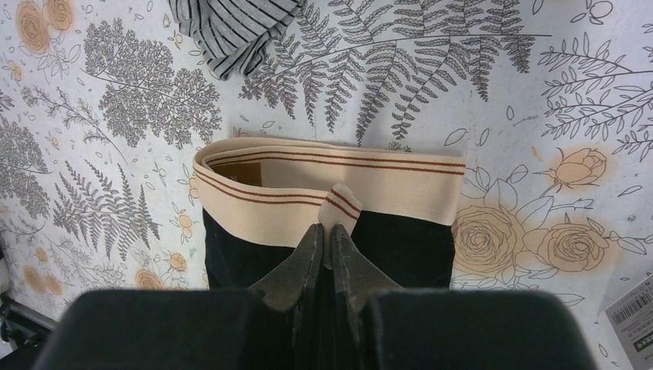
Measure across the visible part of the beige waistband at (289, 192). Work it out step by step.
Actual size ≈ 13.8 cm
Endpoints: (197, 185), (455, 207)
Size in pixels = sqrt((455 - 197)^2 + (207 - 185)^2) = 259 px
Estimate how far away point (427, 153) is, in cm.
17.3
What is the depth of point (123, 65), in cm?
23.9
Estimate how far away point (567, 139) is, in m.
0.147
